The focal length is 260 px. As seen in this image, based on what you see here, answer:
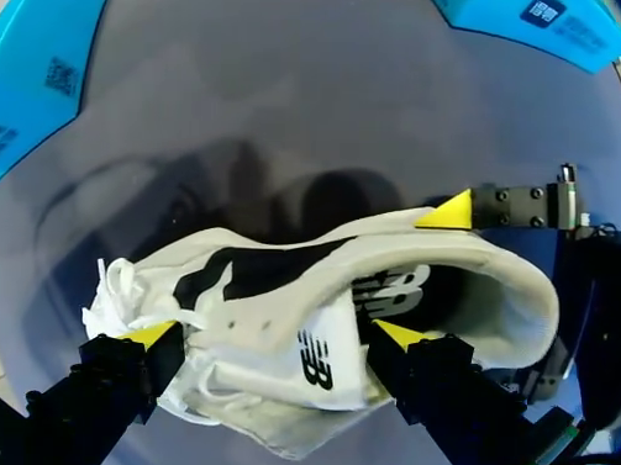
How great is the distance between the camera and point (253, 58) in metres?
0.18

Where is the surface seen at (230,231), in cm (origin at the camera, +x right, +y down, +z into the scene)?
(-5.6, -0.1, 17.7)

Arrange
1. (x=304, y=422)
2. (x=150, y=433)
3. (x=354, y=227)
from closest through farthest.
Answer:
(x=304, y=422), (x=354, y=227), (x=150, y=433)

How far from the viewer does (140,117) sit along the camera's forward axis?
0.18m

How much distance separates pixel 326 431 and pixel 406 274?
94mm

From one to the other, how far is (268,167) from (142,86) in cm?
15.4

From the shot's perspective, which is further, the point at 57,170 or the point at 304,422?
the point at 57,170

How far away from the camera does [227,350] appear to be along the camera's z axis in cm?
8.8

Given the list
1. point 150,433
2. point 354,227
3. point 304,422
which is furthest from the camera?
point 150,433

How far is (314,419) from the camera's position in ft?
0.28

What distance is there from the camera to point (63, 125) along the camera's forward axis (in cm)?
18.1

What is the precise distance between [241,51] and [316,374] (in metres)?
0.23

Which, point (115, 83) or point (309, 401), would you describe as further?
point (115, 83)

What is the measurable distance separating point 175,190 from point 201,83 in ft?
0.31

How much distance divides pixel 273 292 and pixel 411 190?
0.13 meters

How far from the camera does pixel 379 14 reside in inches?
6.78

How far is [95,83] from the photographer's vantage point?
0.18m

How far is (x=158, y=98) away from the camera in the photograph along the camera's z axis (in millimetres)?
180

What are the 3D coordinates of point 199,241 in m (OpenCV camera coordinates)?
(-0.077, 0.006, 0.170)

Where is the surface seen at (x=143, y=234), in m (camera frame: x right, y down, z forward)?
(-0.138, 0.003, 0.186)

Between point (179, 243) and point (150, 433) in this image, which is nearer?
point (179, 243)

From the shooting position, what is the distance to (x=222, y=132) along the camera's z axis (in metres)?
0.18

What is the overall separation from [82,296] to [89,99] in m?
0.22
